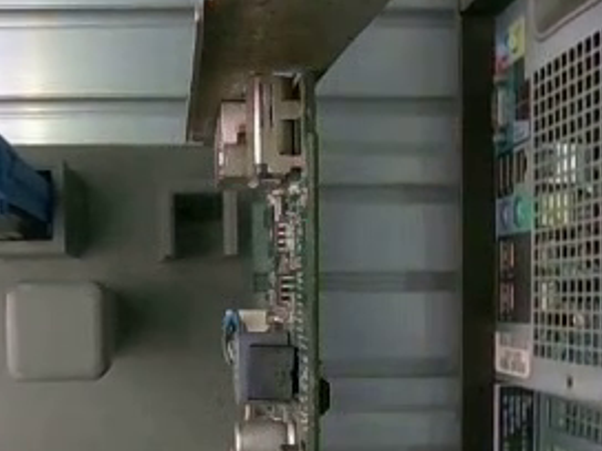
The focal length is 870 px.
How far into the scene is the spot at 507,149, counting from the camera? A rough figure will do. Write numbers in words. thirty-eight centimetres
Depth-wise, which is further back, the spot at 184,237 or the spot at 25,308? the spot at 184,237
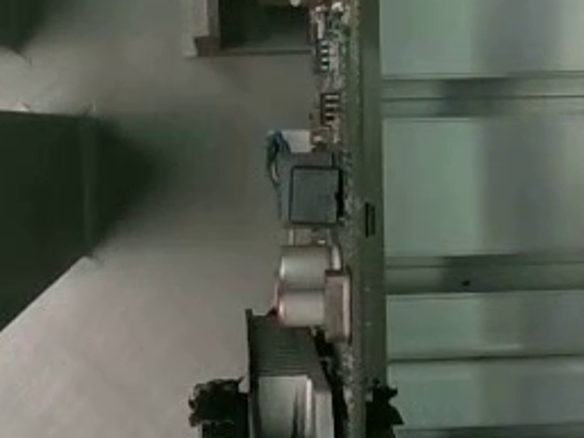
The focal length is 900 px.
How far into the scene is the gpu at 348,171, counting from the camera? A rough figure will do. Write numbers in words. thirteen centimetres
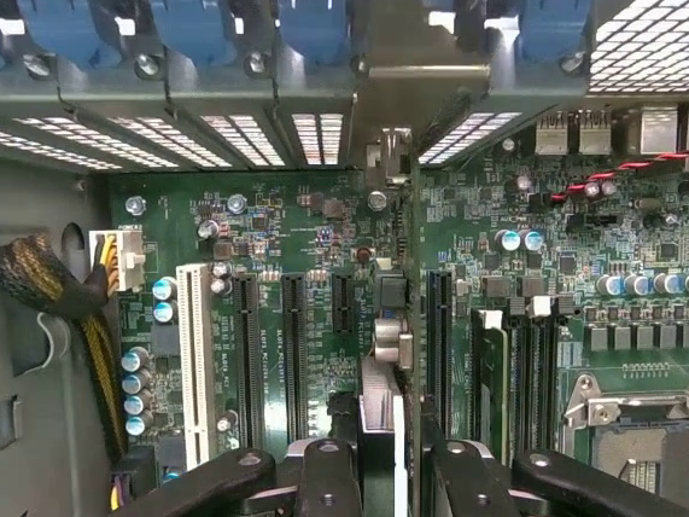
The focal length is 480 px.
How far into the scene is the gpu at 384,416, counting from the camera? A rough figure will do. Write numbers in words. twelve centimetres
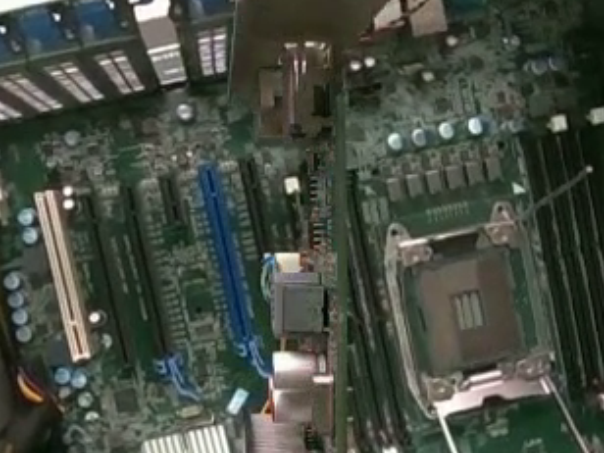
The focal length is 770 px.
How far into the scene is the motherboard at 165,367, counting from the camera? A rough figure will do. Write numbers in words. thirty-eight centimetres
